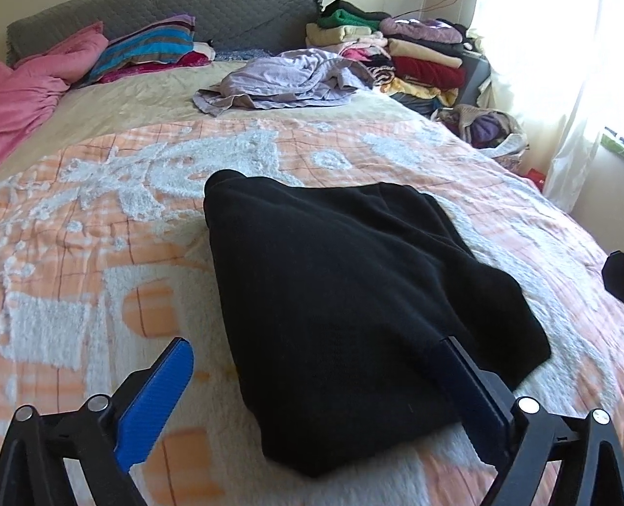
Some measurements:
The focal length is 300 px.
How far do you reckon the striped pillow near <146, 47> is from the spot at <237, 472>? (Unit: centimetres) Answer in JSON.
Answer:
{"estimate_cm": 170.4}
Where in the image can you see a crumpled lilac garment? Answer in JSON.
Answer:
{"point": [283, 79]}
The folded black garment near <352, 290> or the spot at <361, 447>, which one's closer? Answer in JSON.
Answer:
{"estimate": "spot at <361, 447>"}
